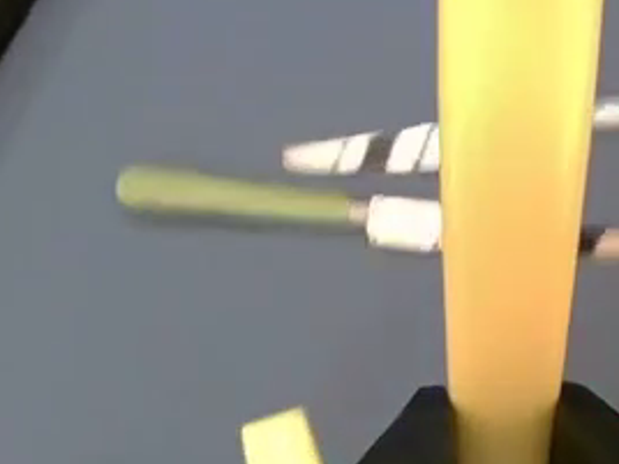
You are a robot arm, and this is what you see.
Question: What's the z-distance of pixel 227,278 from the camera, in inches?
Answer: Depth: 11.8 in.

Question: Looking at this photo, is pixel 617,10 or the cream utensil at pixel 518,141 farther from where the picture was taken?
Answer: Pixel 617,10 is deeper.

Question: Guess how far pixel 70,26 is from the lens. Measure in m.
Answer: The depth is 0.371 m.

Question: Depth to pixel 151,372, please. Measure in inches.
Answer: Around 11.3 in.

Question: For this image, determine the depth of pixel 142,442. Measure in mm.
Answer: Roughly 275 mm.

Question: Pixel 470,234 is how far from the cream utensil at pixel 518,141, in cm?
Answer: It's about 1.2 cm.

